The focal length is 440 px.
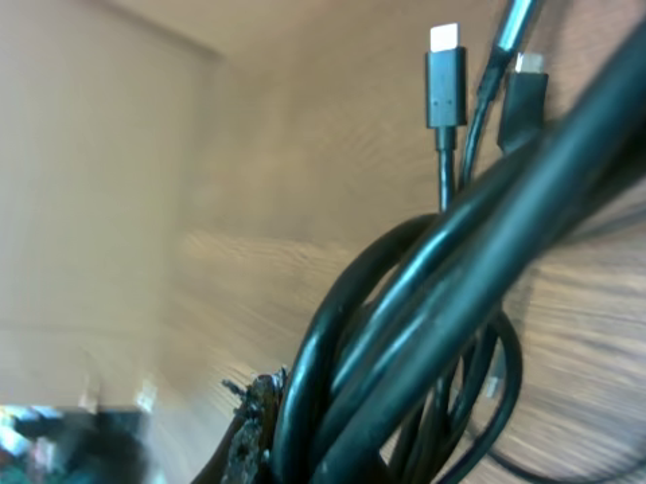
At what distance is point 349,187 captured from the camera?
44.9 cm

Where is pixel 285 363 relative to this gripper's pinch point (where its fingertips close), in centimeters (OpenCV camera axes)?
(-3.9, 10.3, 39.6)

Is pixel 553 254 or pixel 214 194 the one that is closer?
pixel 553 254

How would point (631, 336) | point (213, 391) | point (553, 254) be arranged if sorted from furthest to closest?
point (213, 391) > point (553, 254) > point (631, 336)

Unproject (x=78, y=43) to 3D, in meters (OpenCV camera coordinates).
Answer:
(-0.459, -0.373, 0.800)

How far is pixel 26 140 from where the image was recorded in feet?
2.518

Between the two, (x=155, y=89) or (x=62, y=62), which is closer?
(x=62, y=62)

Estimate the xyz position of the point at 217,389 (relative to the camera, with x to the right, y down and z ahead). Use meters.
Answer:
(-0.154, 0.215, 0.633)

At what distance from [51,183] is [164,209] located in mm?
211

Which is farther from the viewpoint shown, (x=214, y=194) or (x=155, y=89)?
(x=155, y=89)

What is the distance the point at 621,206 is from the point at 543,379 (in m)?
0.107

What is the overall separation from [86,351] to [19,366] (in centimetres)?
11.0

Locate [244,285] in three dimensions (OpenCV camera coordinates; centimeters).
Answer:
(-11.2, 6.2, 61.7)

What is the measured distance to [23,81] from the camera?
760mm

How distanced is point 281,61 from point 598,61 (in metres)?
0.475

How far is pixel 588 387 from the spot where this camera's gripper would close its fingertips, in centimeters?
20.8

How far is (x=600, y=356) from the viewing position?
235 mm

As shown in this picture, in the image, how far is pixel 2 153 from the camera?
748 millimetres

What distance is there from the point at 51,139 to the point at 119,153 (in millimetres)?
118

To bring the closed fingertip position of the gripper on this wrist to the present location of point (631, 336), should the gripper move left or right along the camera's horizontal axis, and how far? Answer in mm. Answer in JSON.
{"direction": "right", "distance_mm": 160}

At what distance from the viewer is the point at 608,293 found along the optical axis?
237 millimetres

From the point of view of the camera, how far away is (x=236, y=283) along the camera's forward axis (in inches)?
25.22

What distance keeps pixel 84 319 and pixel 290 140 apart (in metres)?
0.560

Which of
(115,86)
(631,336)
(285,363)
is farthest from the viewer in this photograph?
(115,86)

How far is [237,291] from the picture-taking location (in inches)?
25.03

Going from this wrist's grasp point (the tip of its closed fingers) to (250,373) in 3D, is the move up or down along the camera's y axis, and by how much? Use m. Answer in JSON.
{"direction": "down", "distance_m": 0.133}

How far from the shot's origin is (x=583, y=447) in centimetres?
23.5
